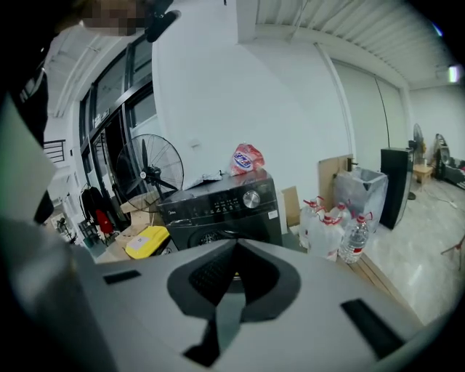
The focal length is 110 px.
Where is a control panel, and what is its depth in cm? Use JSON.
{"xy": [225, 203], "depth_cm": 44.6}
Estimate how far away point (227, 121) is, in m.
1.070
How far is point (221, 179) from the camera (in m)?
0.692
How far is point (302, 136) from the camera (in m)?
1.063
